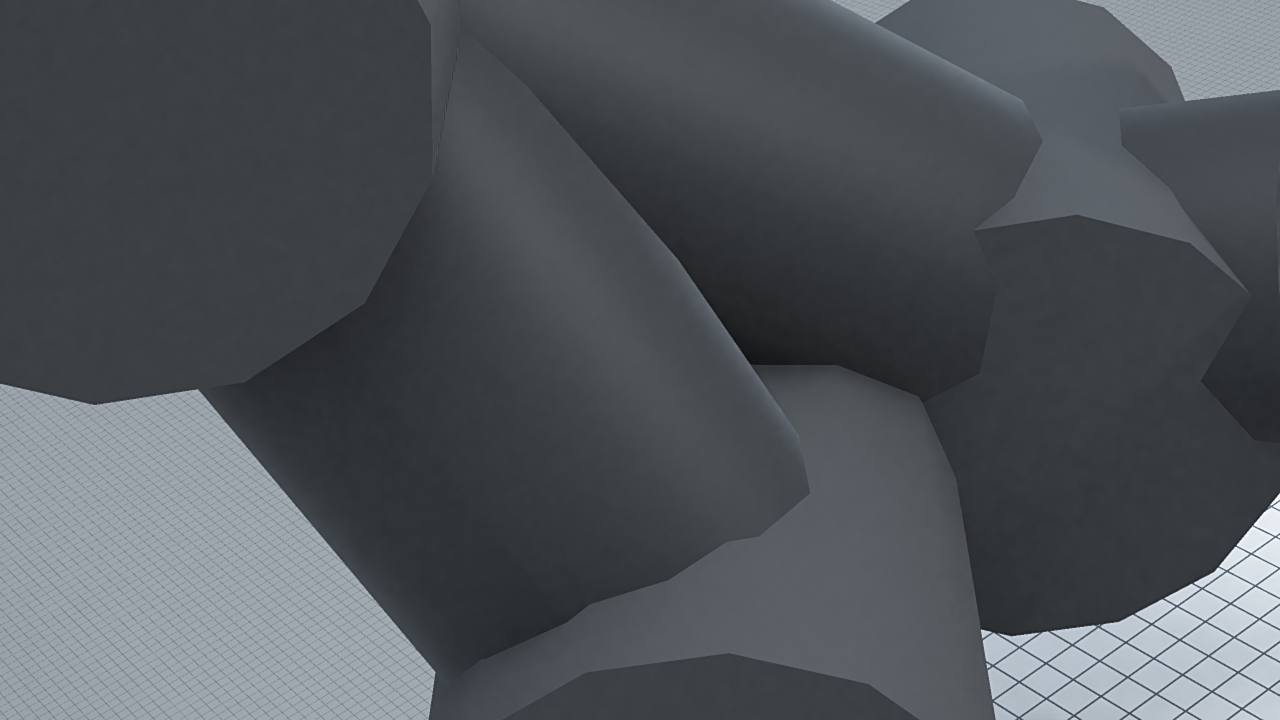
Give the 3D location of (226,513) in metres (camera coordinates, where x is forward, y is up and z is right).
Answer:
(1.947, -0.128, -0.345)

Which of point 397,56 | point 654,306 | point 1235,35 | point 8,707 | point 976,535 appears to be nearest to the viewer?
point 397,56

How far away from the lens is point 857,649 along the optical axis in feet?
1.245

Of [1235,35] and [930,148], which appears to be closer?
[930,148]

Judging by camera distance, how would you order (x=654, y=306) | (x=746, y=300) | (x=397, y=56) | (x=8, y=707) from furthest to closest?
(x=8, y=707) → (x=746, y=300) → (x=654, y=306) → (x=397, y=56)

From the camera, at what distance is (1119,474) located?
0.482 metres

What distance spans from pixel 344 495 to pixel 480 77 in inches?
2.83

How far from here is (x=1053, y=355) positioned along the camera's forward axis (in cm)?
46.7

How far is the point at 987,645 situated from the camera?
61.4cm

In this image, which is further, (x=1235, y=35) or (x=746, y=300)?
(x=1235, y=35)

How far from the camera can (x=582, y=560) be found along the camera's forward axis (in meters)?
0.384

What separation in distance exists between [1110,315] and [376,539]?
0.529ft

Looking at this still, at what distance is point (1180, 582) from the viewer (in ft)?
1.631

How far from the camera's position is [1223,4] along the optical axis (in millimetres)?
2415

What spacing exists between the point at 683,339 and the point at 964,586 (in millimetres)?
86

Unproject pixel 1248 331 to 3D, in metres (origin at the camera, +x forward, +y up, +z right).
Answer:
(0.462, 0.006, 0.120)

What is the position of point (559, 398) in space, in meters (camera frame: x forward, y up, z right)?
(0.373, -0.006, -0.013)

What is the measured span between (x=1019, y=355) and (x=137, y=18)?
215 mm

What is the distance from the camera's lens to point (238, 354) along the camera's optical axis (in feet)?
1.121

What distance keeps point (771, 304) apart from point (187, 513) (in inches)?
62.49

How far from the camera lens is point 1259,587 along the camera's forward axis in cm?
61.4

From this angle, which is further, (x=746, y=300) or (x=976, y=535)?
(x=976, y=535)
